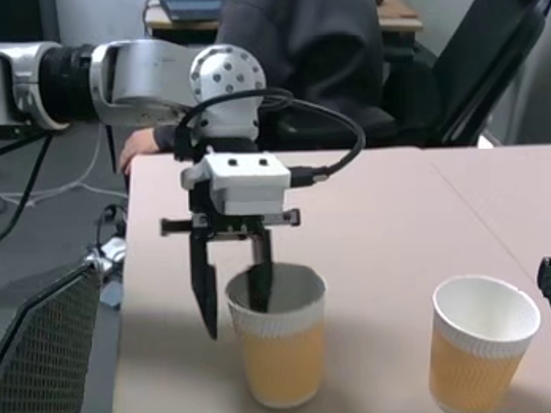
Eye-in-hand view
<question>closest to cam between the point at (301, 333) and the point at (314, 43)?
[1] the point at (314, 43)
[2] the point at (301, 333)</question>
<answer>[2]</answer>
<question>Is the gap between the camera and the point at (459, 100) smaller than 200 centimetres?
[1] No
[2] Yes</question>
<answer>[2]</answer>
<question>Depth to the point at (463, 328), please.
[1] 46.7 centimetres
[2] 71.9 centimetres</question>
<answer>[1]</answer>
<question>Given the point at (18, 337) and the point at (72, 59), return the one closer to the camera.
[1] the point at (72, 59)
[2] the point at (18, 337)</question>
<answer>[2]</answer>
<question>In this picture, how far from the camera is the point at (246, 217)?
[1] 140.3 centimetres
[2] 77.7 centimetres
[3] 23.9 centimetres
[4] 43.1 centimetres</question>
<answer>[4]</answer>
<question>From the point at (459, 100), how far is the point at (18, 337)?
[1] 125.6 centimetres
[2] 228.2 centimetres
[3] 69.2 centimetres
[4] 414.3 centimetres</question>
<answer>[1]</answer>
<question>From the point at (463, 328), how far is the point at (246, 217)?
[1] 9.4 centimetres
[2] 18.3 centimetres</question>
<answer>[2]</answer>
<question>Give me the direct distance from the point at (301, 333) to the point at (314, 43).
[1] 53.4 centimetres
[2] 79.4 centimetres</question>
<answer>[2]</answer>
